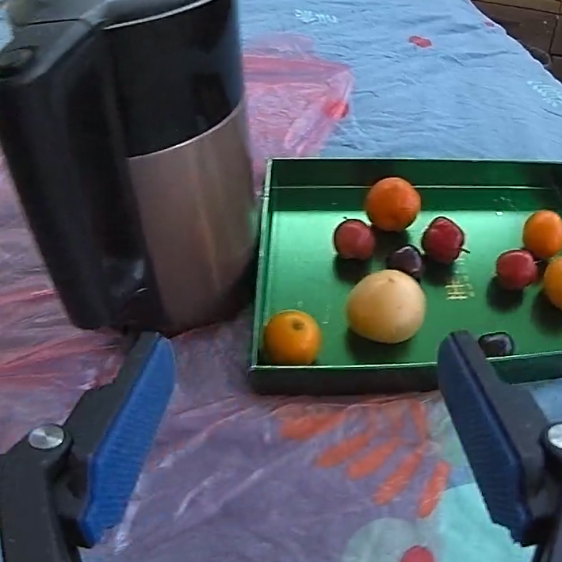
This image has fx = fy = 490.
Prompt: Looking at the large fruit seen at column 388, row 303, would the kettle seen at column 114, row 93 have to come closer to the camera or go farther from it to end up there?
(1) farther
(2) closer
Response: (1) farther

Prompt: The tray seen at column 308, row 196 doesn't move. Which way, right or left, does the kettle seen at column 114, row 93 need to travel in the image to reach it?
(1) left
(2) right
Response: (2) right

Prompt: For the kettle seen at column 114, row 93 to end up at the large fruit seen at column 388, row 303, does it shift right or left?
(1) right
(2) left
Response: (1) right

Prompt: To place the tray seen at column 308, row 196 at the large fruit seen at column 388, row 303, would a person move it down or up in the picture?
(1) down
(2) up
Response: (1) down

